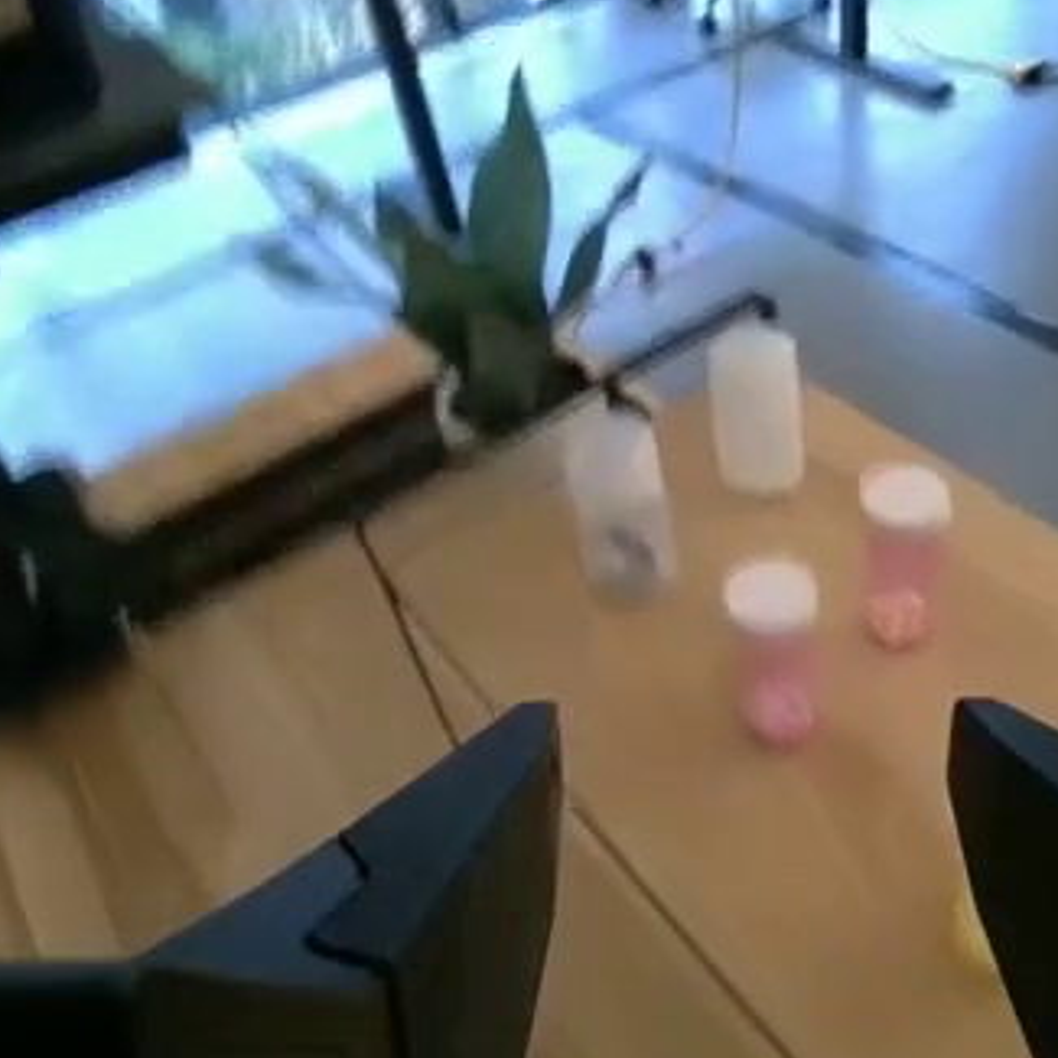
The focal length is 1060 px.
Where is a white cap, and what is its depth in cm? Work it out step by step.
Location: (769, 587)
Endpoints: (724, 597), (815, 597)
Apparent size = 815 − 724 = 91 px
Real size ≈ 2.5 cm
Depth = focal length × real size ÷ apparent size = 1060 × 2.5 ÷ 91 = 29.1 cm
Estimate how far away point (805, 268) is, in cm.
243.7
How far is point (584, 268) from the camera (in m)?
0.544
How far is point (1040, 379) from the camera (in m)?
2.044
